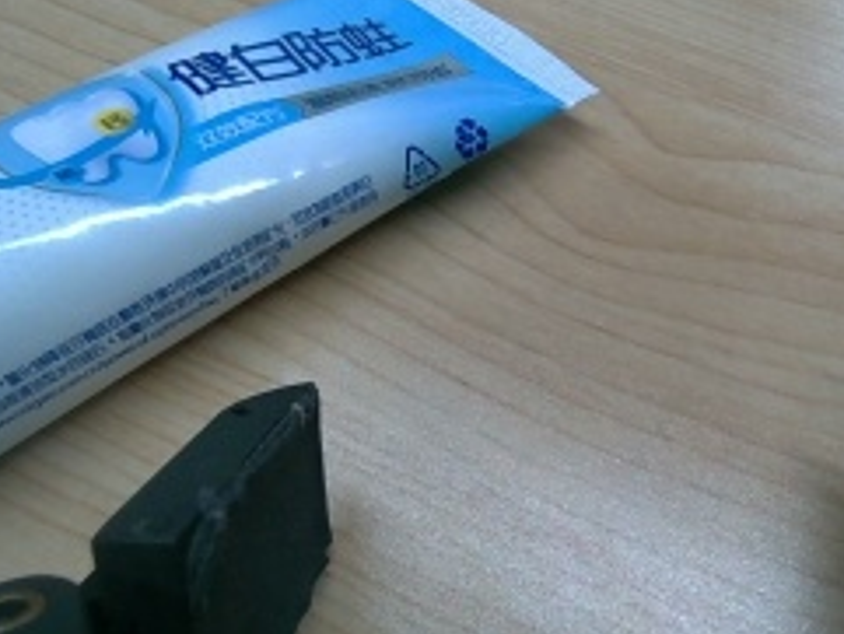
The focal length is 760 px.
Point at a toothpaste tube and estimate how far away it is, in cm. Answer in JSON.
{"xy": [19, 260], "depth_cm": 9.6}
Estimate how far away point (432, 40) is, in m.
0.140
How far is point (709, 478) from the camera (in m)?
0.110
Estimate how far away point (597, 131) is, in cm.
14.4
